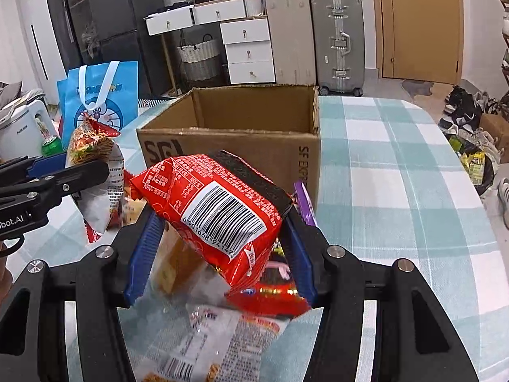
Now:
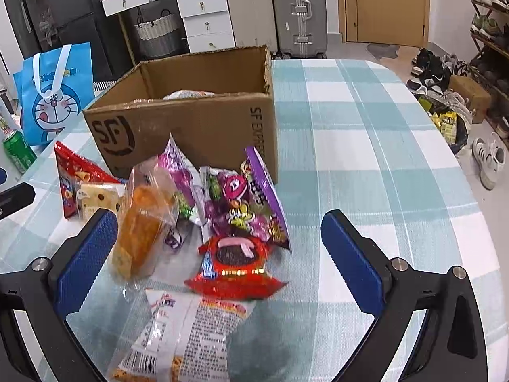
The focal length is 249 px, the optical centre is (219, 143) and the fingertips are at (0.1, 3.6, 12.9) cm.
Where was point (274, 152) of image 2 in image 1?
[315, 187]
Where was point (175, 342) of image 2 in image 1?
[213, 351]
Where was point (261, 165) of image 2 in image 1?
[307, 200]
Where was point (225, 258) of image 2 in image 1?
[263, 278]
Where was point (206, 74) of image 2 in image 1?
[255, 108]
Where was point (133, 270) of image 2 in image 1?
[176, 285]
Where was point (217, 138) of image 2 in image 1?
[267, 170]
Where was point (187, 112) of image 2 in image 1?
[241, 144]
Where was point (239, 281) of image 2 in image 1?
[274, 298]
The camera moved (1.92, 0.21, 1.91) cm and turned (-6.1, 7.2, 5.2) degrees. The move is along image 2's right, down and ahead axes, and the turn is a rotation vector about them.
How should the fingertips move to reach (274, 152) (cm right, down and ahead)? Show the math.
Same point in image 1: (315, 187)
Lens distortion: too large to triangulate
Estimated depth ≈ 22.5 cm
Right of the camera = (x − centre x) × depth / focal length = (274 − 219) × 22.5 / 249 = 5.0 cm
Down from the camera = (y − centre y) × depth / focal length = (152 − 143) × 22.5 / 249 = 0.8 cm
From the fingertips = (right, down, depth) − fingertips = (5.0, 0.8, 22.5) − (0.1, 3.6, 12.9) = (4.9, -2.8, 9.6) cm
Would the fingertips close on that exact spot? no
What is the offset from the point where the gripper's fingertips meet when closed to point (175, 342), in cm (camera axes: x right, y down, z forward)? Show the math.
Same point in image 1: (213, 351)
Lens distortion: too large to triangulate
Estimated depth ≈ 11.1 cm
Right of the camera ≈ -2.6 cm
Down from the camera ≈ 11.8 cm
From the fingertips = (right, down, depth) − fingertips = (-2.6, 11.8, 11.1) − (0.1, 3.6, 12.9) = (-2.7, 8.2, -1.8) cm
Would the fingertips close on that exact spot? no
